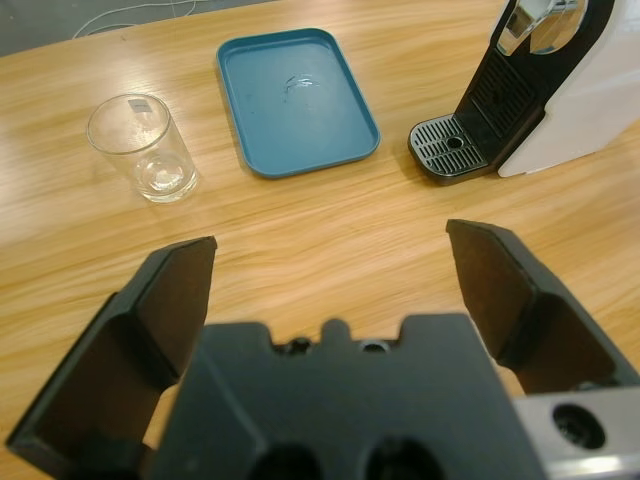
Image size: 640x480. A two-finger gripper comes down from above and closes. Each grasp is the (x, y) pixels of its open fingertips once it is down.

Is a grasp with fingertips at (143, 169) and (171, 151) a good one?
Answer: No

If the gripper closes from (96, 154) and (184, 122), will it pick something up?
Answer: Yes

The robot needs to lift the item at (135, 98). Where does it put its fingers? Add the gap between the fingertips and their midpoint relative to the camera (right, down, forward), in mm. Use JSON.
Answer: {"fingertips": [[99, 168], [185, 124]], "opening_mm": 90, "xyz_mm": [-179, -111, 289]}

